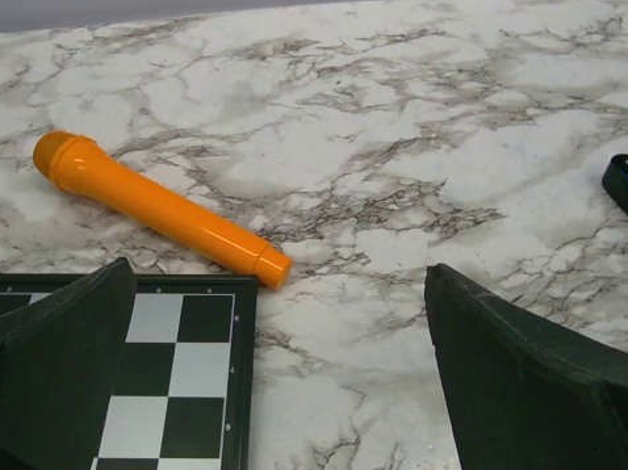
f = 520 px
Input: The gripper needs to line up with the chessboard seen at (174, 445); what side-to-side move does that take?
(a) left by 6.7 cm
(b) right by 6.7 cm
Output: (a)
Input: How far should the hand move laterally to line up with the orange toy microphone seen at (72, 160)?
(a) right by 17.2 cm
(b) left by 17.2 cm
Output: (b)
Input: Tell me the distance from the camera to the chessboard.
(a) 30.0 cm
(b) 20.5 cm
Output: (a)
